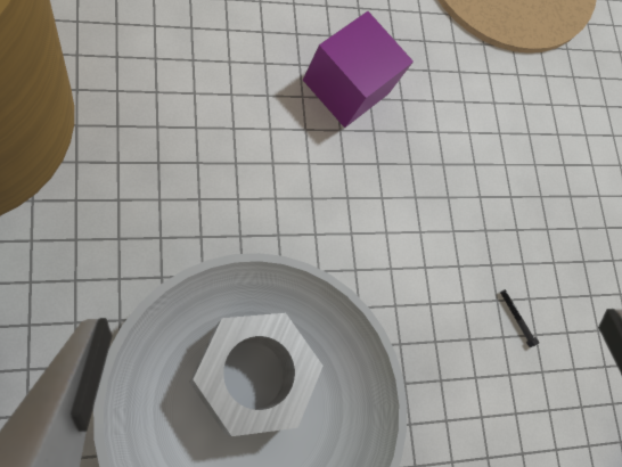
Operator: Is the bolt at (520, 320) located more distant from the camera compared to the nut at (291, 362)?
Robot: yes
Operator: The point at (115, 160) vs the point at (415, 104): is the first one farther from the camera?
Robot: no
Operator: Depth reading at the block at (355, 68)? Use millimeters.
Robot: 247
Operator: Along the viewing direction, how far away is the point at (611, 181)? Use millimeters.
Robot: 299
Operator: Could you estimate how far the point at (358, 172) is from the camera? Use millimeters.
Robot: 267
